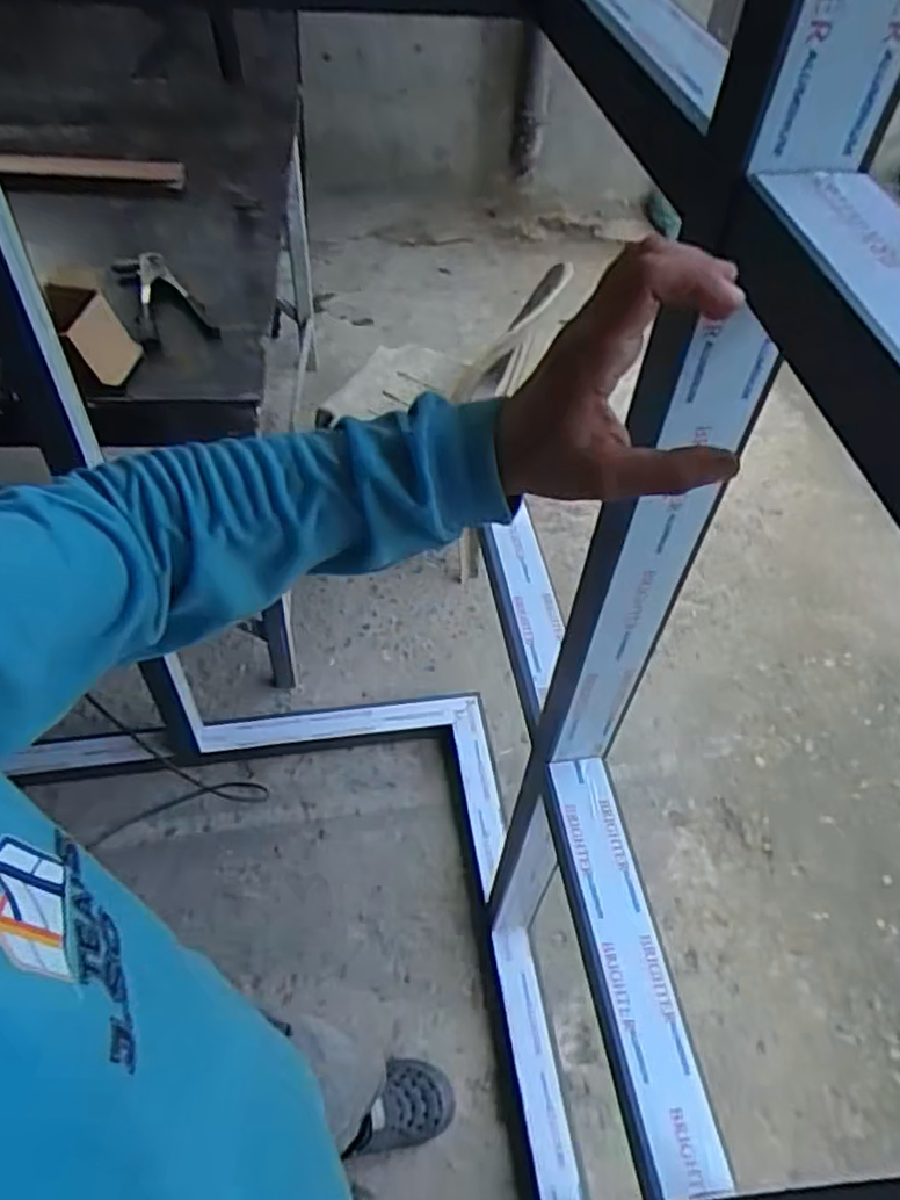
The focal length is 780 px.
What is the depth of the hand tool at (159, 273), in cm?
130.1
